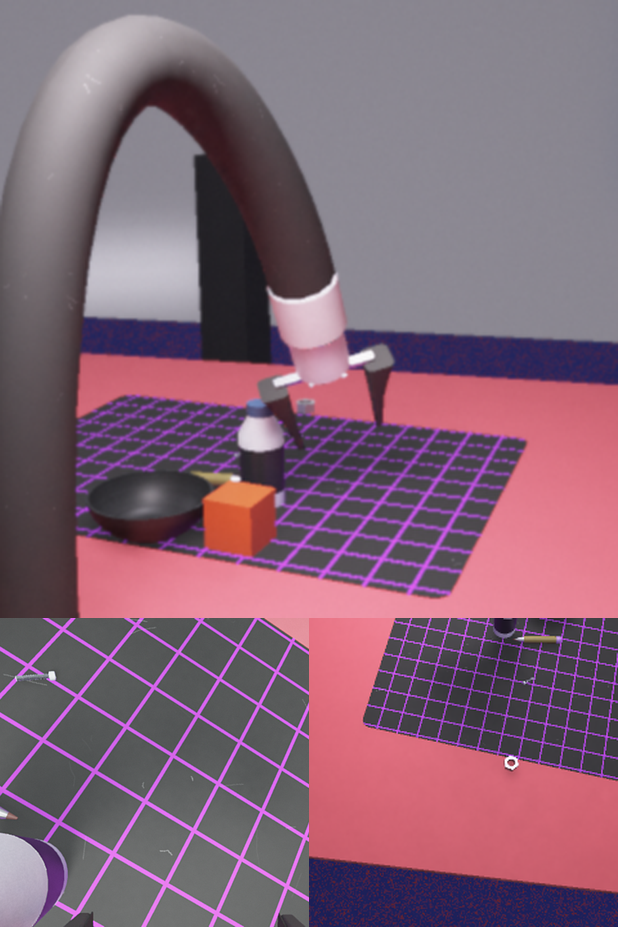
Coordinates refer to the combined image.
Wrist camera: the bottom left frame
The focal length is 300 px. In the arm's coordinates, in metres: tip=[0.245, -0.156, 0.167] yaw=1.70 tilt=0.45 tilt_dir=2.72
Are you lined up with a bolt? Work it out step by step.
Bolt: pixel (36, 676)
Where the gripper would land: (158, 899)
Offset right in the picture ~ -0.095 m
Offset up in the picture ~ 0.155 m
Picture right, in the arm's axes = (cos(yaw), sin(yaw)) = (cos(1.70), sin(1.70)) = (-0.129, 0.992)
Picture up, in the arm's axes = (-sin(yaw), cos(yaw)) = (-0.992, -0.129)
Move = offset right * picture right + offset up * picture up = -0.095 * (-0.129, 0.992) + 0.155 * (-0.992, -0.129) = (-0.142, -0.114) m
Goal = tip + move = (0.245, -0.156) + (-0.142, -0.114) = (0.103, -0.270) m
Distance to move = sqrt((-0.142)**2 + (-0.114)**2) = 0.182 m
Lined up (within 0.02 m)? 0.182 >= 0.02, so no
